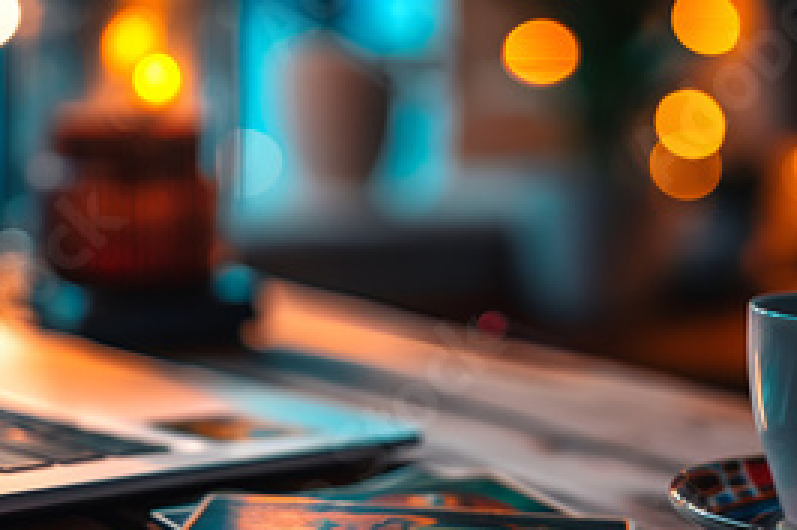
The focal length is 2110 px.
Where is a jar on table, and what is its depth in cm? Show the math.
Location: (130, 208)
Opposite edges: (85, 115), (172, 291)
Size in the image = sqrt((172 - 85)^2 + (291 - 115)^2) = 196 px
Real size ≈ 8.1 cm
Distance = focal length * real size / size in the image = 2110 * 8.1 / 196 = 87.2 cm
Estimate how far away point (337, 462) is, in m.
0.639
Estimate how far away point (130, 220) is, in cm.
86.8
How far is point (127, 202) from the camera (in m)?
0.866
